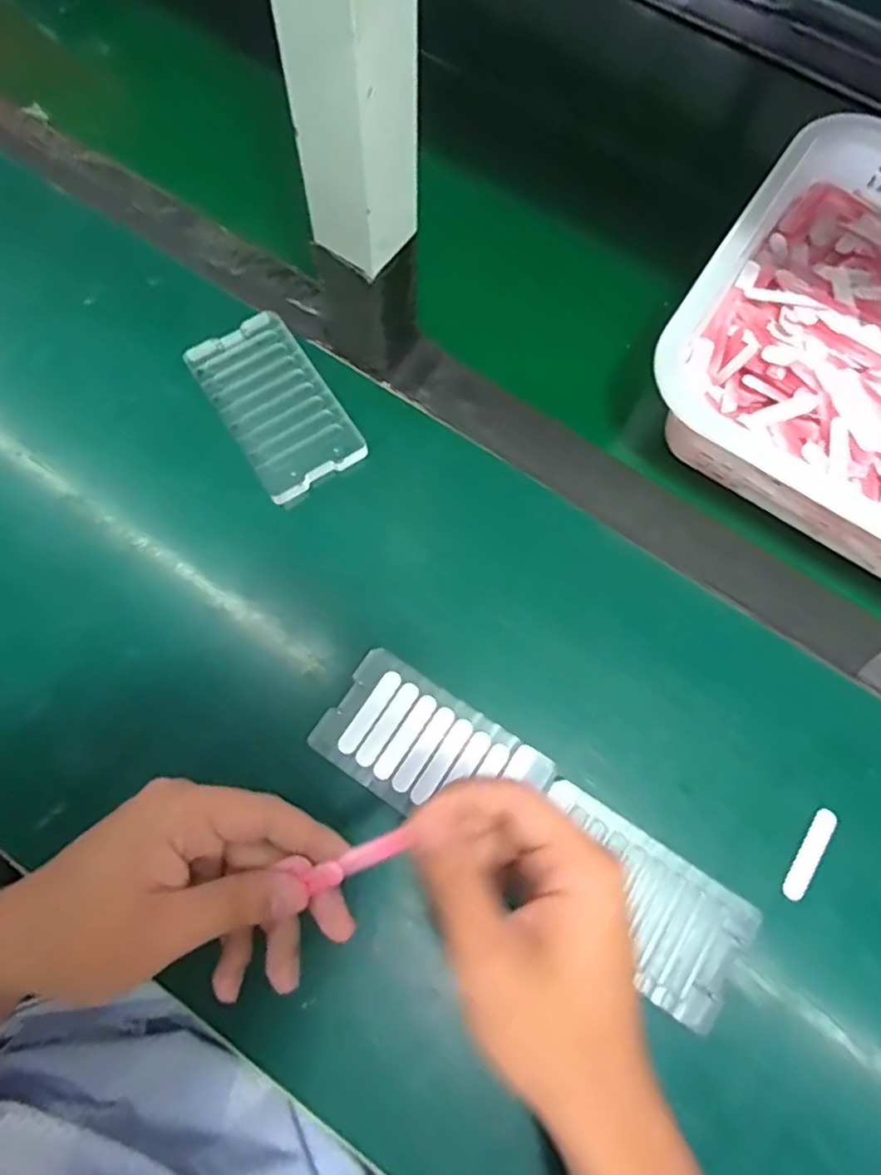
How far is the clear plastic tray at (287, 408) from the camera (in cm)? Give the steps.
Opposite edges: (209, 339), (307, 494)
Physical size ≈ 12.1 cm
Size in the image = √((307 − 209)² + (494 − 339)²) = 183 px
Focal length ≈ 660 px
Distance = focal length × physical size ÷ size in the image = 660 × 12.1 ÷ 183 = 43.6 cm
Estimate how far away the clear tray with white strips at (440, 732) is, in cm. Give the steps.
Opposite edges: (357, 666), (546, 791)
Physical size ≈ 12.3 cm
Size in the image = √((546 − 357)² + (791 − 666)²) = 227 px
Distance = focal length × physical size ÷ size in the image = 660 × 12.3 ÷ 227 = 35.8 cm
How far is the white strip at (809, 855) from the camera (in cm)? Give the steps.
Opposite edges: (830, 811), (788, 900)
Physical size ≈ 5.3 cm
Size in the image = √((830 − 788)² + (900 − 811)²) = 98 px
Distance = focal length × physical size ÷ size in the image = 660 × 5.3 ÷ 98 = 35.7 cm
